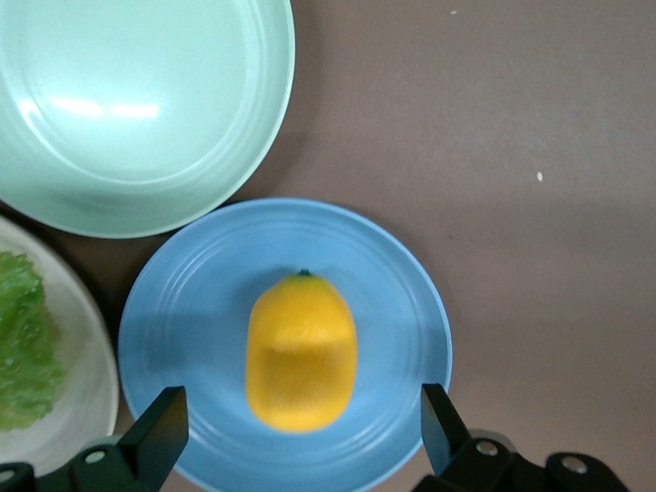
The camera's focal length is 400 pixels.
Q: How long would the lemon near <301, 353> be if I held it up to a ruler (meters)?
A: 0.083
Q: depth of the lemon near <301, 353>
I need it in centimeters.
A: 19.4
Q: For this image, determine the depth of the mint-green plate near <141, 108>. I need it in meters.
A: 0.219
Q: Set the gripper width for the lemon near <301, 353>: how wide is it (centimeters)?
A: 5.6
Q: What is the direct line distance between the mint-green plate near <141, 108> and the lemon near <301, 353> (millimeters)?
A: 160
